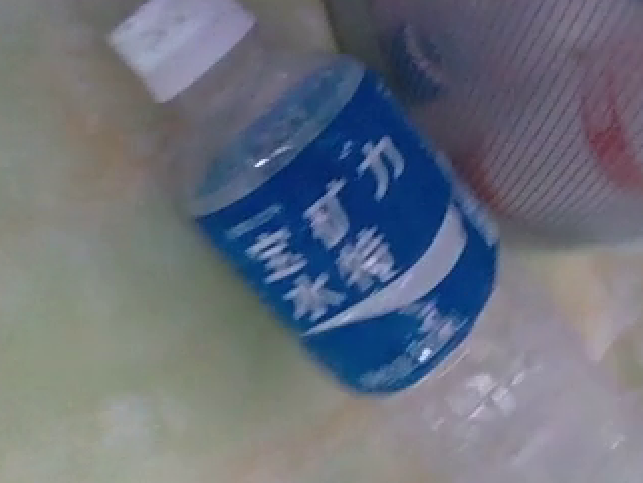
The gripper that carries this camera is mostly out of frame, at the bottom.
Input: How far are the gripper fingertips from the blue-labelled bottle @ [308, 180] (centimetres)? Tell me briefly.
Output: My estimate: 9.9 centimeters.
